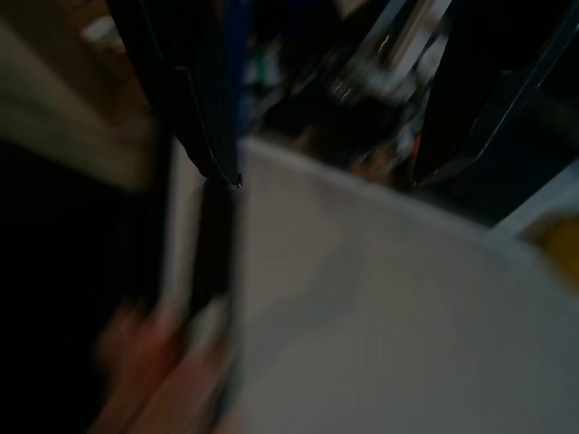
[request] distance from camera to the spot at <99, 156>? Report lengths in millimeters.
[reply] Roughly 856 mm
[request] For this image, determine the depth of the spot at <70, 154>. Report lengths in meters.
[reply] Roughly 0.856 m
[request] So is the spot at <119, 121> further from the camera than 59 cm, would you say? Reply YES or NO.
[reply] YES
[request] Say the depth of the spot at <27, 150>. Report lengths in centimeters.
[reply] Roughly 84.7 cm
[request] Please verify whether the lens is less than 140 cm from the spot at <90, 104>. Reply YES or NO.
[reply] YES
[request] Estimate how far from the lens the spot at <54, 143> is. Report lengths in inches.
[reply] Roughly 33.4 in
